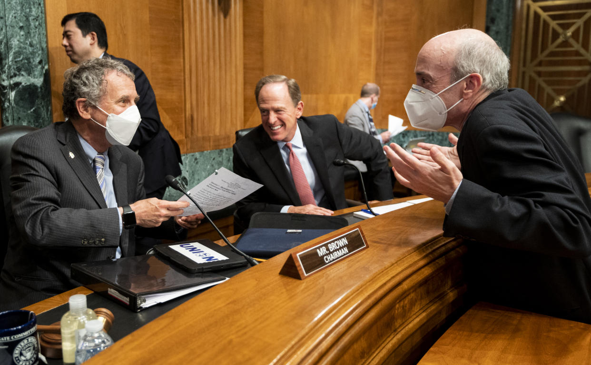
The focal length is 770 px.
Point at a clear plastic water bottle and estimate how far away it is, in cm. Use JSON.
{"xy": [74, 326], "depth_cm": 159.4}
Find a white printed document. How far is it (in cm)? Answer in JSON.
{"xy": [219, 191], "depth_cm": 241.7}
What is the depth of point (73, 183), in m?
2.40
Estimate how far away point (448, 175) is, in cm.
187.3
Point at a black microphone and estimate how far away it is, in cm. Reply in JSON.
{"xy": [182, 190], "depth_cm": 221.1}
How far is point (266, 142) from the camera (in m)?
3.23
